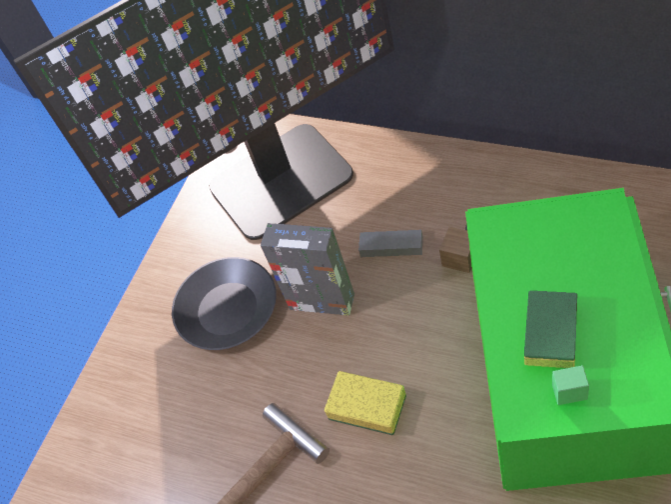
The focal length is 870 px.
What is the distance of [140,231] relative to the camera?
8.968 ft

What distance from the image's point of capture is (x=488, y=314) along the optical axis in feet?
3.647

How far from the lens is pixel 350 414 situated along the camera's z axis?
4.005 ft

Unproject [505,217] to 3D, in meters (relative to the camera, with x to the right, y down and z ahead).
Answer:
(0.234, -0.047, 1.191)

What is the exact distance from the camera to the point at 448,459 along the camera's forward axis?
118.9cm

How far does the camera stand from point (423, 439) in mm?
1212

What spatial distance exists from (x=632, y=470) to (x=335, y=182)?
674 mm

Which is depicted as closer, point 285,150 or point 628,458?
point 628,458

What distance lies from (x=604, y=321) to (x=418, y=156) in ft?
1.744

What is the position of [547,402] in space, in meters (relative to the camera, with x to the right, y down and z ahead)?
(0.252, 0.179, 1.030)

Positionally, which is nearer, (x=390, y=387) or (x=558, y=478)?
(x=558, y=478)

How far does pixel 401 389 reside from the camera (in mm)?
1228

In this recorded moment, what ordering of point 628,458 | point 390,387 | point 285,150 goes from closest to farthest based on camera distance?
point 628,458 < point 390,387 < point 285,150

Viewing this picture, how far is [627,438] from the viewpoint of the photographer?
3.336 ft

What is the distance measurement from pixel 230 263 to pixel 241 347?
14.9 cm

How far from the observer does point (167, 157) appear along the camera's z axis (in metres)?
1.345

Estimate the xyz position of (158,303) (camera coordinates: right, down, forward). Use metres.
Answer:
(-0.288, 0.084, 1.433)

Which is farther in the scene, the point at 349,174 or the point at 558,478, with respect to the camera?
the point at 349,174

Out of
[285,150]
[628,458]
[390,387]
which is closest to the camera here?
[628,458]

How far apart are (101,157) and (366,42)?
46.2cm

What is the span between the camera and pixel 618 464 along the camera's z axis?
1.085 metres

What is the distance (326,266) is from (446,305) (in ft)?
0.693

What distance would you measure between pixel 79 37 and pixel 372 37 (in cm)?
48.9
